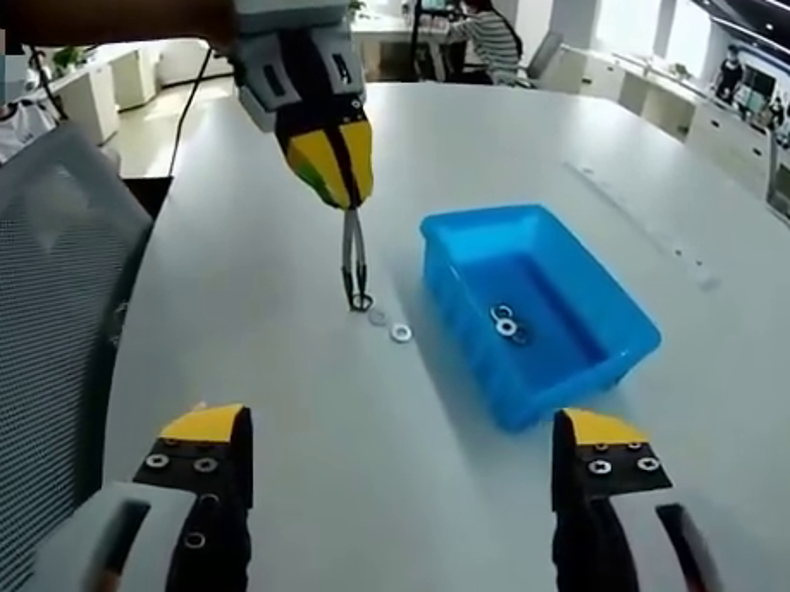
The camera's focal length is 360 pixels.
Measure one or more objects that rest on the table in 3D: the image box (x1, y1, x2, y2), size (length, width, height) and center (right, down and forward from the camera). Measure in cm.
- blue plastic bin: [420, 205, 661, 430]; [17.1, 13.0, 5.3]; [10.0, 0.7, 25.4] cm

